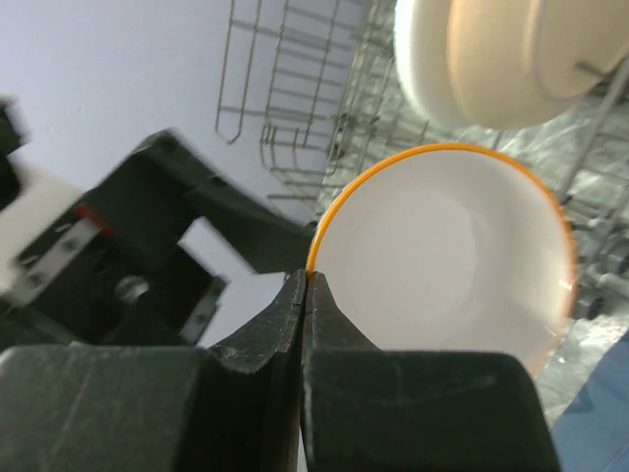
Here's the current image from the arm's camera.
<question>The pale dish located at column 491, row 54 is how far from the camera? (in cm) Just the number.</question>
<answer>21.8</answer>
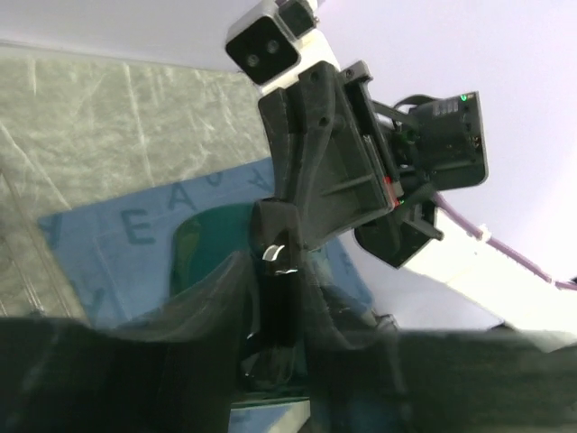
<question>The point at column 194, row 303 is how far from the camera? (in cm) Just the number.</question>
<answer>9.0</answer>
